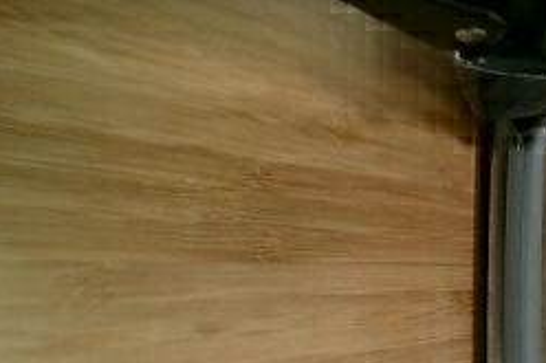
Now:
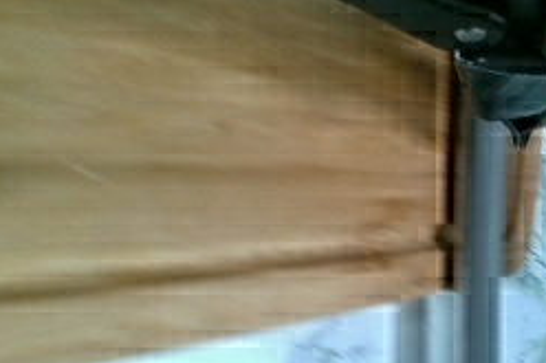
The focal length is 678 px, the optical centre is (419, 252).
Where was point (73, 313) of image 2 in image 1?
out of view
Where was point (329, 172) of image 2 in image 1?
[337, 361]
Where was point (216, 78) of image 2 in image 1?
[199, 275]
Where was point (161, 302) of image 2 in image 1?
out of view
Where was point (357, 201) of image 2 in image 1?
out of view
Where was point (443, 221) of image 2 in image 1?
out of view
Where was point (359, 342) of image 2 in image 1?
out of view
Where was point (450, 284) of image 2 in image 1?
out of view
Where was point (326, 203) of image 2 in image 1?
out of view
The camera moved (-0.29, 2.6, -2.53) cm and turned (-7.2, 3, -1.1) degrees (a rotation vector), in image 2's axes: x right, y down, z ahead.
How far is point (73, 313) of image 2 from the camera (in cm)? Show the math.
Match in image 1: out of view, so can't triangulate
Depth by eye: about 12.8 cm
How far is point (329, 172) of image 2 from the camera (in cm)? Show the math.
Match in image 1: (337, 361)
Lens distortion: small
Corrected for the turn = (337, 361) rotated by (7.2, -3, 1.1) degrees = (301, 273)
Disparity in y = 273 - 172 = 101 px
Pixels from centre = 273 - 252 = 21 px
Depth = (focal length * move down - pixels from centre * move ahead) / disparity = (678 * 2.6 - 21 * (-2.53)) / 101 = (1762.8 - (-53.13)) / 101 = 1815.93 / 101 = 18.0 cm
